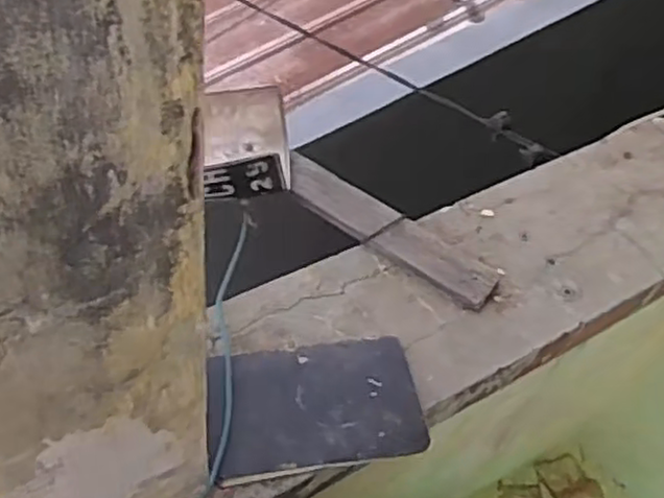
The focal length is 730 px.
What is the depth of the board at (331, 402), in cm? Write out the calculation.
Opposite edges: (206, 423), (418, 394)
Actual span ≈ 21.6 cm
Span in the image = √((418 − 206)² + (423 − 394)²) = 214 px
Depth = focal length × actual span ÷ span in the image = 730 × 21.6 ÷ 214 = 73.7 cm
